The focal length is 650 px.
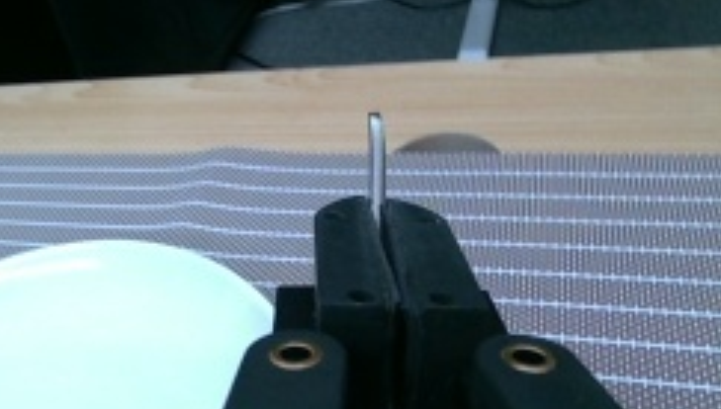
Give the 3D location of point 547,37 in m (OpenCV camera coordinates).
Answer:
(0.425, -0.384, 1.511)

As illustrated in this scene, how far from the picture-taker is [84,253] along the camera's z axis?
0.237 meters

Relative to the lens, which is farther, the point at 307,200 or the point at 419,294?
the point at 307,200

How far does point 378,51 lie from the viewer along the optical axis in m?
1.603

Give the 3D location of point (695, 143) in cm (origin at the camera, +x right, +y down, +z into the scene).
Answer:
(12.8, -2.3, 25.5)

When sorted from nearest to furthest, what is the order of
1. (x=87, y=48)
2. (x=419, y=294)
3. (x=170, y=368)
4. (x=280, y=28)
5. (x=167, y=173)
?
(x=419, y=294) < (x=170, y=368) < (x=167, y=173) < (x=87, y=48) < (x=280, y=28)

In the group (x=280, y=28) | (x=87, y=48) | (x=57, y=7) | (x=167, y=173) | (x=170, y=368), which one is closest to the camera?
(x=170, y=368)

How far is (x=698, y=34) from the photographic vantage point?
1425mm

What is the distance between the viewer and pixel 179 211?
0.274 meters

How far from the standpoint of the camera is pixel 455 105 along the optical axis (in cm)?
30.0

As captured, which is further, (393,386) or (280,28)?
(280,28)

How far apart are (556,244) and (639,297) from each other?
0.107 ft

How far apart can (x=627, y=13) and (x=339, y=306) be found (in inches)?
64.77

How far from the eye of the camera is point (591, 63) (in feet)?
1.008

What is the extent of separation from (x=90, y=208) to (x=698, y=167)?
0.823 feet

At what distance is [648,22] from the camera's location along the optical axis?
149.1 centimetres

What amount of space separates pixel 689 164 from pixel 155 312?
202 mm

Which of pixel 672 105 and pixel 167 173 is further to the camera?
pixel 167 173

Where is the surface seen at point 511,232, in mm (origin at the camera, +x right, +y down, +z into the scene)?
(53, 10, 234)

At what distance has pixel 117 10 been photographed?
4.510ft

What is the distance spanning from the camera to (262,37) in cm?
176.4

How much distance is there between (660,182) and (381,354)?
0.197 metres

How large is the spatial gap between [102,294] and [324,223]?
160mm
